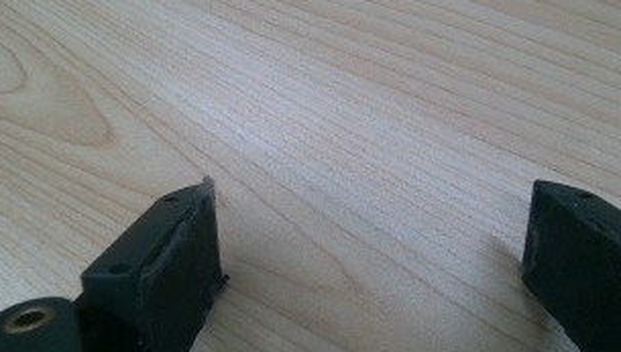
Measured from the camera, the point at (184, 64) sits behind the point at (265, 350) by 4.7cm.
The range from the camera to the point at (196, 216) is 8.7cm.
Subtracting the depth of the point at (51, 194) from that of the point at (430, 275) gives -2.3cm.
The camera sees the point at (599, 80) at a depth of 15.2cm.
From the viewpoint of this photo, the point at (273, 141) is 15.3cm away.
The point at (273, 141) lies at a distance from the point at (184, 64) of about 5.0cm.
